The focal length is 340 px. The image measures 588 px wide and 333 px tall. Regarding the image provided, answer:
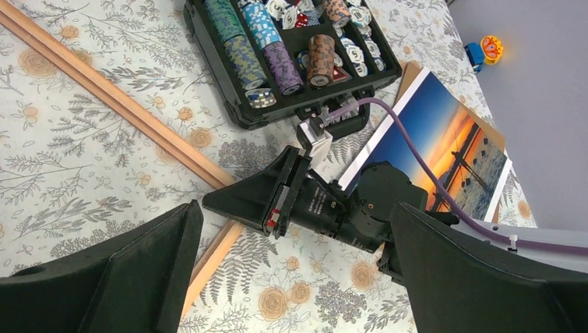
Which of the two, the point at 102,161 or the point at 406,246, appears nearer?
the point at 406,246

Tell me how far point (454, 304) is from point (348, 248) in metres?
0.42

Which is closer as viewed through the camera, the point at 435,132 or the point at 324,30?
the point at 324,30

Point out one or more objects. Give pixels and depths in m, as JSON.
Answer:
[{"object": "brown backing board", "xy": [410, 79], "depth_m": 0.684}]

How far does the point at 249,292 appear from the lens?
1.391 feet

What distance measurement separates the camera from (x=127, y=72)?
0.44m

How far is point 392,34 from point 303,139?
16.66 inches

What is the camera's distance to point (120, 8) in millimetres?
467

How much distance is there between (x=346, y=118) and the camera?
1.814ft

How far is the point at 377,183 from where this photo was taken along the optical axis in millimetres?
309

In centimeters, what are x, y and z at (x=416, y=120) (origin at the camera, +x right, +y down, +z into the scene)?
(24.0, -9.0, 64.9)

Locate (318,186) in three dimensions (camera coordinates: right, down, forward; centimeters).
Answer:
(2.7, 2.3, 37.7)

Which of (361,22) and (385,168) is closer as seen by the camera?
(385,168)

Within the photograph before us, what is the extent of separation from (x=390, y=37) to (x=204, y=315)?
628mm

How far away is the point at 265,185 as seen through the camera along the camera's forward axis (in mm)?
386

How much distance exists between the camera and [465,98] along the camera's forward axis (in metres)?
0.75

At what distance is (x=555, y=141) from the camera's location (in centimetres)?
73.8

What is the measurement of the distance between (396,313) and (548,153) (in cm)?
56.1
